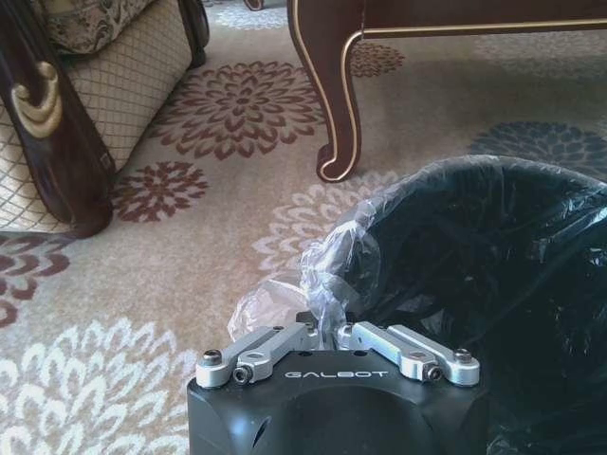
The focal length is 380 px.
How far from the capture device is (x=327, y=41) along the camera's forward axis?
0.622 meters

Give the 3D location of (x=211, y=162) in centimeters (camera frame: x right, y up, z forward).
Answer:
(-23.1, 17.3, 91.9)

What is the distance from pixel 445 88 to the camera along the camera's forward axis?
3.641 feet

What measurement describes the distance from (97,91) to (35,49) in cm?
16.9

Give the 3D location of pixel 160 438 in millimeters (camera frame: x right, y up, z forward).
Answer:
(-191, -272, 491)

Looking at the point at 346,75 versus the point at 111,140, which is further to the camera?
the point at 111,140

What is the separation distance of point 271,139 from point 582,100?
0.855 m

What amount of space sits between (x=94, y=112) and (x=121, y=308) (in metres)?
0.399

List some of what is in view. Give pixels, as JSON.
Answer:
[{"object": "ruffled clear liner", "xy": [319, 270]}]

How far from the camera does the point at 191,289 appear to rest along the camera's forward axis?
0.659 metres

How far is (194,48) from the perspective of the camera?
4.115 feet

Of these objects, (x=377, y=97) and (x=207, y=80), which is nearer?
(x=377, y=97)

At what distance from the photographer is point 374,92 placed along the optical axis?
3.669 ft

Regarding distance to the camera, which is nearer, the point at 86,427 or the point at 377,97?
the point at 86,427

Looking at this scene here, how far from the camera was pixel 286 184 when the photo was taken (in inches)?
33.16

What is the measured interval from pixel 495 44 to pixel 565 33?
10.60 inches

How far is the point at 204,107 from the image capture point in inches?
43.93

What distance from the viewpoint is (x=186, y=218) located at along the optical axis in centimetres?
78.5
